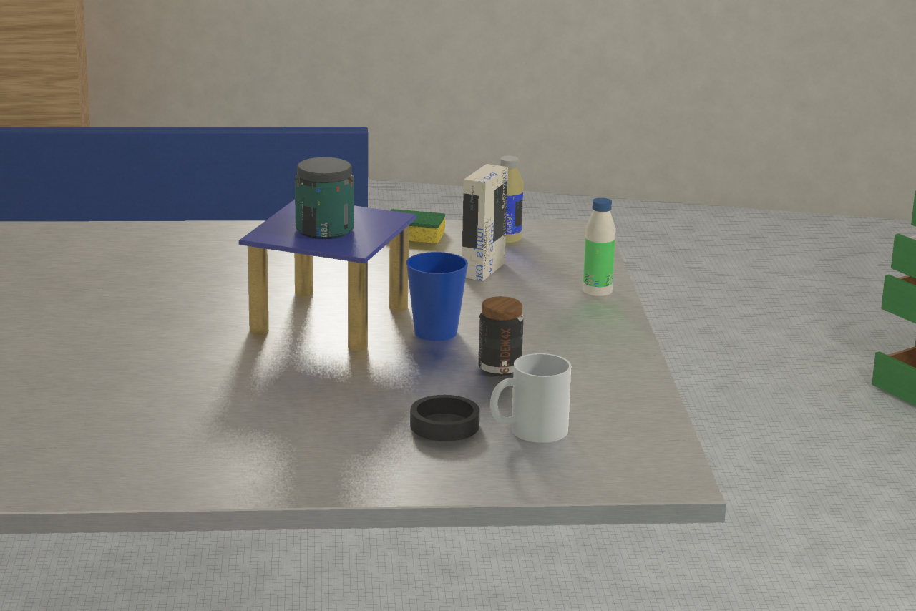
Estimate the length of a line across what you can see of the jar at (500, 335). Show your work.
Real span ≈ 6.2 cm
Opposite edges: (479, 335), (522, 336)
Span in pixels = √((522 − 479)² + (336 − 335)²) = 43 px
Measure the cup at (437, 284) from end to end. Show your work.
Real span ≈ 13.6 cm
Opposite edges: (437, 252), (437, 340)
Span in pixels = 340 − 252 = 88 px
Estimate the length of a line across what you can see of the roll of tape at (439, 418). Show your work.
Real span ≈ 9.1 cm
Opposite edges: (410, 418), (479, 418)
Span in pixels = 479 − 410 = 69 px
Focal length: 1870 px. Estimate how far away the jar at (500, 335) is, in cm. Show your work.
Depth = focal length × real span ÷ span in pixels = 1870 × 6.2 ÷ 43 = 269.6 cm
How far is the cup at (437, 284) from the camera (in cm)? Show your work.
Depth = focal length × real span ÷ span in pixels = 1870 × 13.6 ÷ 88 = 289.0 cm
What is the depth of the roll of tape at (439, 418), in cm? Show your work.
Depth = focal length × real span ÷ span in pixels = 1870 × 9.1 ÷ 69 = 246.6 cm
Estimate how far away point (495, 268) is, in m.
3.043
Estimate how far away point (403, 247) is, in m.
2.842
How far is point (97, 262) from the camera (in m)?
3.045
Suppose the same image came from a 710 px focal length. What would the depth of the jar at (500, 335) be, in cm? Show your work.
Depth = focal length × real span ÷ span in pixels = 710 × 6.2 ÷ 43 = 102.4 cm
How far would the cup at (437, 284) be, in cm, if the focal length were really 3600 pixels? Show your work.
Depth = focal length × real span ÷ span in pixels = 3600 × 13.6 ÷ 88 = 556.4 cm
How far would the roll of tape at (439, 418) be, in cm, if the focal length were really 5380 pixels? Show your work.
Depth = focal length × real span ÷ span in pixels = 5380 × 9.1 ÷ 69 = 709.5 cm
